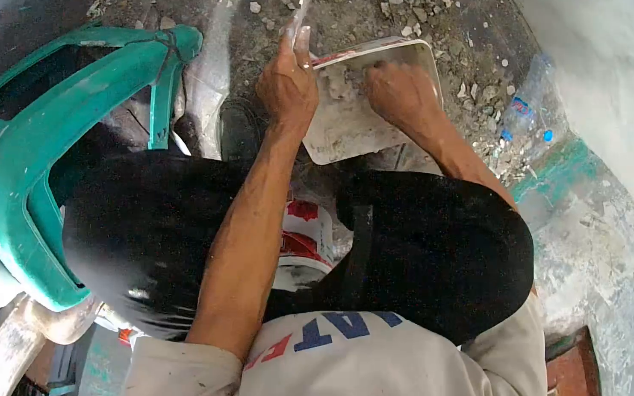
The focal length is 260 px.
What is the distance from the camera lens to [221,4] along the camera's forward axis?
14.36 inches

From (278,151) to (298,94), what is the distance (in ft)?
0.260

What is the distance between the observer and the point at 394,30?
40.1 centimetres

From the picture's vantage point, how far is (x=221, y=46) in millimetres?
425

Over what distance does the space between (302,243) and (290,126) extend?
31.6 cm

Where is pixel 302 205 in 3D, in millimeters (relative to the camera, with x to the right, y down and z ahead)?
(-39, 19, 683)

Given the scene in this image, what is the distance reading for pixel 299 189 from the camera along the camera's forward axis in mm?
681

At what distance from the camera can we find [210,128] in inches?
21.44

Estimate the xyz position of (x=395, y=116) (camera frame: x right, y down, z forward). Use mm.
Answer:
(105, -107, 329)

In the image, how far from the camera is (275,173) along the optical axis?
32.0cm

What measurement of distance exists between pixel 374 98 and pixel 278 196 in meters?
0.188

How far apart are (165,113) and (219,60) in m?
0.149

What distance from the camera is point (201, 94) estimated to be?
490 mm

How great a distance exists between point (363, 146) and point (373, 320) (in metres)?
0.311

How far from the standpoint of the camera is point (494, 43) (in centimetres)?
38.9

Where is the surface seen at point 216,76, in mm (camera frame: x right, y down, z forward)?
(-200, -246, 463)

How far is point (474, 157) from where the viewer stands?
0.294 metres

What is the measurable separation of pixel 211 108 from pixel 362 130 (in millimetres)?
319
